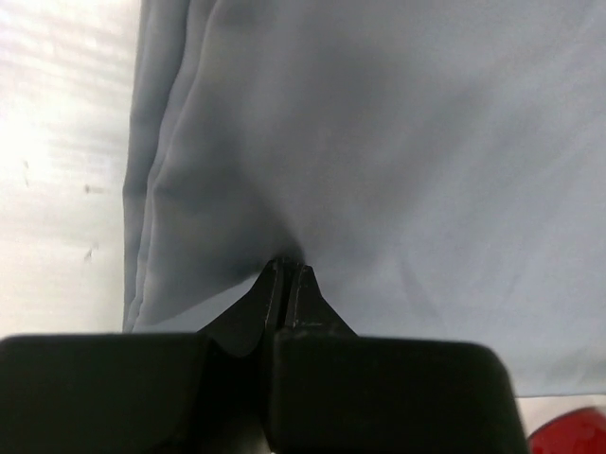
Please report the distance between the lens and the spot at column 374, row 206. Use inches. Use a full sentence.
The camera sees the spot at column 374, row 206 at a depth of 5.7 inches.
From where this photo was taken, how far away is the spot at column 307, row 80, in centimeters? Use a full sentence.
The spot at column 307, row 80 is at a depth of 10.9 centimeters.
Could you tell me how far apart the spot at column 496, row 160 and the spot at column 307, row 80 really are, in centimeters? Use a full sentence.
Going straight from the spot at column 496, row 160 to the spot at column 307, row 80 covers 8.7 centimeters.
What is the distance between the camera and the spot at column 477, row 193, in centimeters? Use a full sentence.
In camera coordinates, the spot at column 477, row 193 has a depth of 15.6 centimeters.
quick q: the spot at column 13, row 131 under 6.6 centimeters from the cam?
no
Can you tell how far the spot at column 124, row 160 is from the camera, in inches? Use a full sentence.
The spot at column 124, row 160 appears at a camera distance of 4.3 inches.
